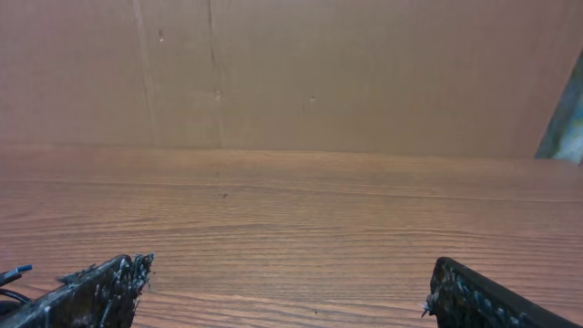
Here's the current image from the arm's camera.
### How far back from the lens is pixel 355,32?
53.9 cm

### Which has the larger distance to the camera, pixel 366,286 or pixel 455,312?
pixel 366,286

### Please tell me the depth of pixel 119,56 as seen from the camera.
58.0 cm

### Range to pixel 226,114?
61.6 cm

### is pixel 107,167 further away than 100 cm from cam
no

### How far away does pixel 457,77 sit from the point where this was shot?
56.2 cm

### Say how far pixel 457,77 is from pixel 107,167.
69.1 cm

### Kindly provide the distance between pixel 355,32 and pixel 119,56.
45.9 cm

